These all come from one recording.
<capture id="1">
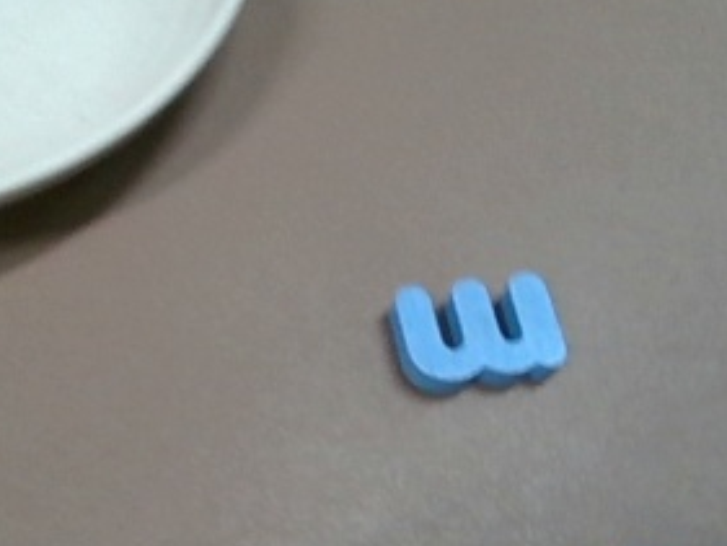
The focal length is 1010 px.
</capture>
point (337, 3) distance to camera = 28 cm
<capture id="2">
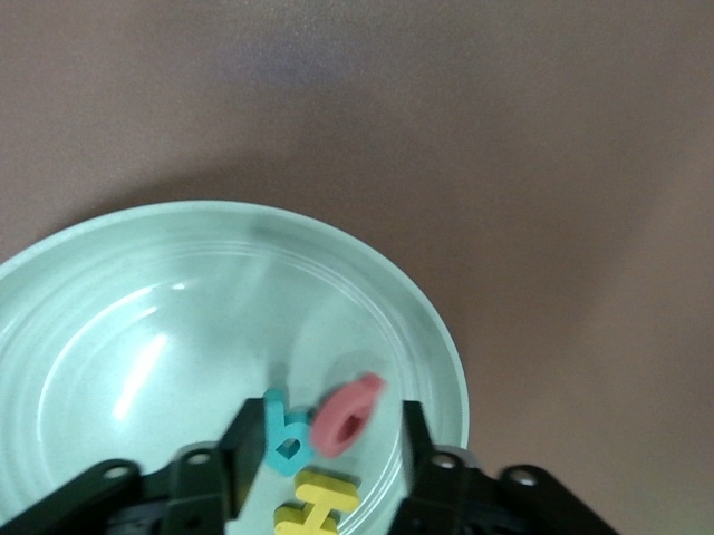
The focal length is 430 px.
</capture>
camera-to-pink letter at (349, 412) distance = 17 cm
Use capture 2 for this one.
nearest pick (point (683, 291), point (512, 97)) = point (512, 97)
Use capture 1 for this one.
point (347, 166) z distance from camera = 26 cm
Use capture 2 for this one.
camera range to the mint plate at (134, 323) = 16 cm
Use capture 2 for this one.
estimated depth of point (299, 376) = 18 cm
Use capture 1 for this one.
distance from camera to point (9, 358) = 22 cm
